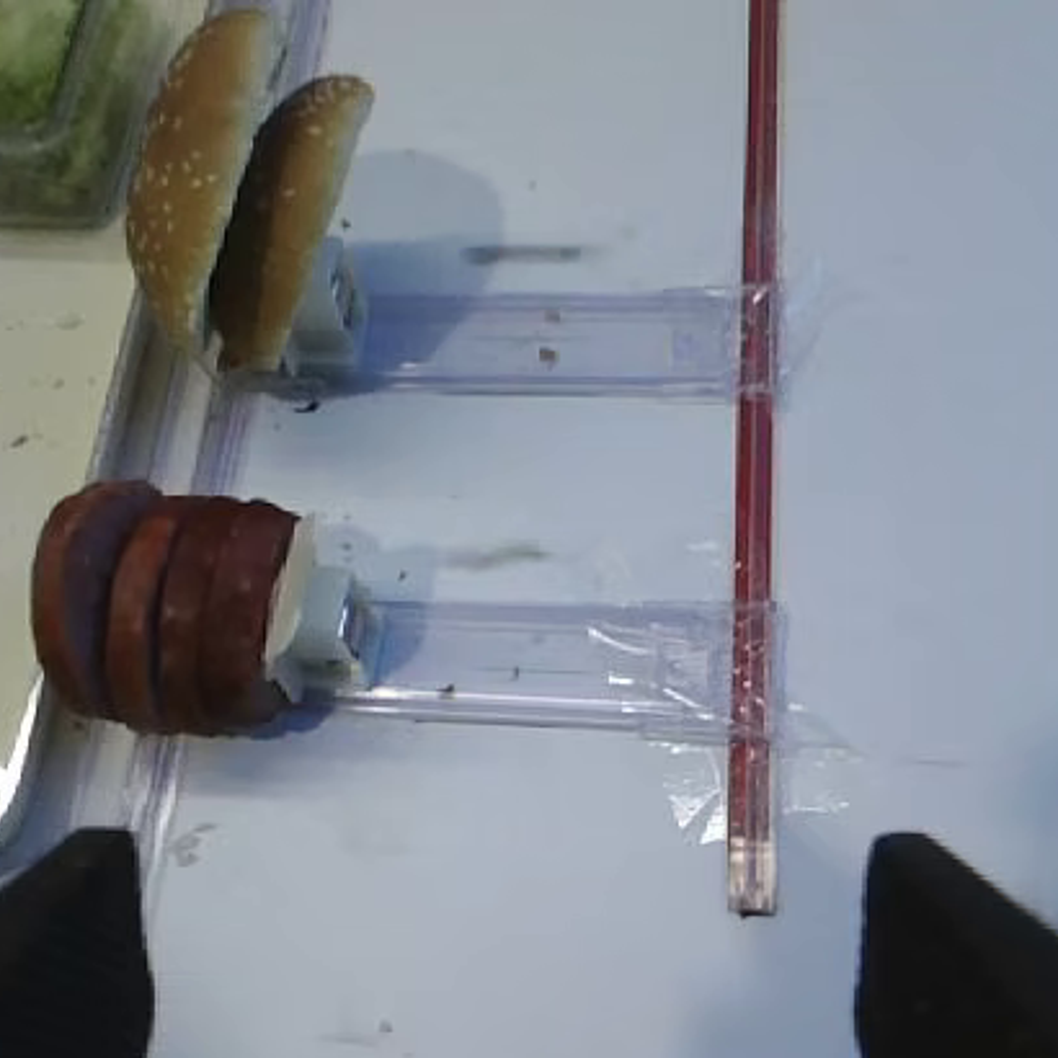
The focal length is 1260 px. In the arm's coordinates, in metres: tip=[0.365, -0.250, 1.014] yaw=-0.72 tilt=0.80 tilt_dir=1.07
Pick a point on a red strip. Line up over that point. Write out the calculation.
Red strip: pixel (752, 470)
Spot straight below the gripper: (677, 1042)
Offset right in the image ≈ 0.029 m
Offset up in the image ≈ 0.158 m
Image right, in the arm's axes = (cos(yaw), sin(yaw)) = (cos(-0.72), sin(-0.72)) = (0.752, -0.659)
Image up, in the arm's axes = (-sin(yaw), cos(yaw)) = (0.659, 0.752)
Move = offset right × image right + offset up × image up = 0.029 × (0.752, -0.659) + 0.158 × (0.659, 0.752) = (0.126, 0.100) m
New position = tip + move = (0.365, -0.250) + (0.126, 0.100) = (0.491, -0.150) m
Distance to move = √(0.126² + 0.100²) = 0.161 m
Lined up before moving (within 0.02 m)? 0.161 ≥ 0.02, so no
